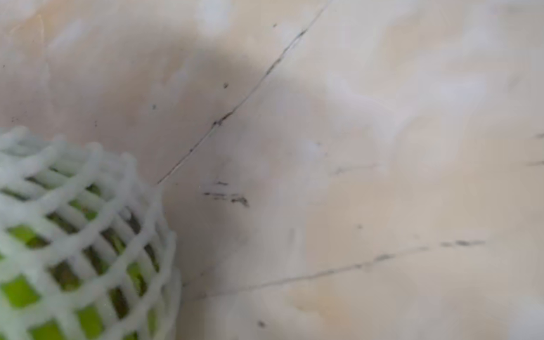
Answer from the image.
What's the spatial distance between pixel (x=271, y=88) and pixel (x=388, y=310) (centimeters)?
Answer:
6.2
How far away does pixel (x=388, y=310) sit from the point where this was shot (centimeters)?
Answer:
10.1
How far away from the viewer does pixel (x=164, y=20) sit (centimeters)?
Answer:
16.7
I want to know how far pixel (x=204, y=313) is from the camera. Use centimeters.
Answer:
12.2
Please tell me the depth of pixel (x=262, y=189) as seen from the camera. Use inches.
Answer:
4.9
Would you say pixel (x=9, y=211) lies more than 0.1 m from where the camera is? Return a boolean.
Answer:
false
